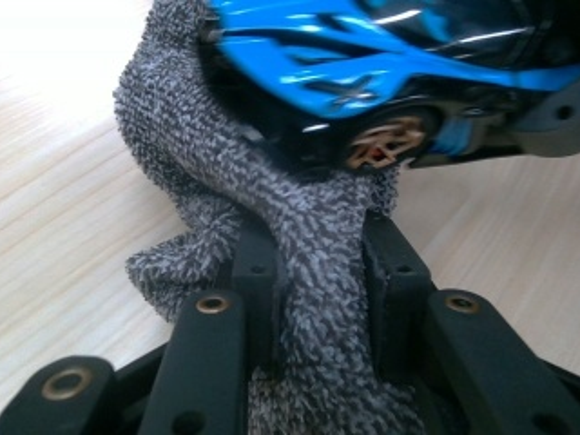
The spot at pixel (82,278) has a depth from the camera of 14.6 cm.
The camera depth at the grey cloth near (256,191) is 8.0 cm.
The estimated depth of the spot at pixel (548,144) from the camera is 8.8 cm.
The camera sees the spot at pixel (0,223) at a depth of 15.1 cm.
For the spot at pixel (551,299) versus the spot at pixel (62,330), closer to the camera is the spot at pixel (62,330).
The depth of the spot at pixel (87,216) is 15.7 cm.
The spot at pixel (64,98) is at a depth of 18.3 cm.
